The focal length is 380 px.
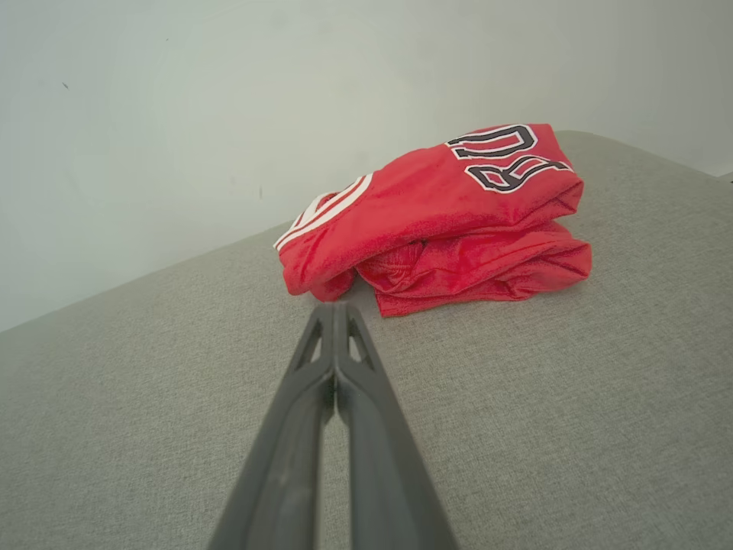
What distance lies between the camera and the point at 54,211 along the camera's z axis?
0.572 meters

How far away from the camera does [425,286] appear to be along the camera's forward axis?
24.4cm

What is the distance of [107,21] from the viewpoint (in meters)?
0.455

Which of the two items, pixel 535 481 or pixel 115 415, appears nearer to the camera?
pixel 535 481

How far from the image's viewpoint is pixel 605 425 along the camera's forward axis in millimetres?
180

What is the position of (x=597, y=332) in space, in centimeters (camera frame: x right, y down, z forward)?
(13.0, 3.2, 21.6)

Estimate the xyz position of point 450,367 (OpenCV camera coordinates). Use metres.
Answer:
(0.049, 0.054, 0.222)

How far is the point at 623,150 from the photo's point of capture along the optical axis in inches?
14.97

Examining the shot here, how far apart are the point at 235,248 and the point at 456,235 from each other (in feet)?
0.942

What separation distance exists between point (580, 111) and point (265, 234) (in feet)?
1.874

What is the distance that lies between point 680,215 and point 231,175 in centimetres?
56.1

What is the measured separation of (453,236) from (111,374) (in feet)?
0.979

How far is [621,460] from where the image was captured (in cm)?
16.8

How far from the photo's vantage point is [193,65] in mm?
503

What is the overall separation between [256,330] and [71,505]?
6.30 inches

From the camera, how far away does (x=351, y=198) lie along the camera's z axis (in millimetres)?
271

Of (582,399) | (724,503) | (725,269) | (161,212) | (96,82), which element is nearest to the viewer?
(724,503)

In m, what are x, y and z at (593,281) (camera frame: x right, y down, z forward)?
(0.145, 0.004, 0.245)

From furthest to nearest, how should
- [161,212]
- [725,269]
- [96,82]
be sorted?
[161,212], [96,82], [725,269]

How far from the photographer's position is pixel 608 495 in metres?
0.161

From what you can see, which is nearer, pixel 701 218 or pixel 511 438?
pixel 511 438

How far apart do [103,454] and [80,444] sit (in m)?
0.029
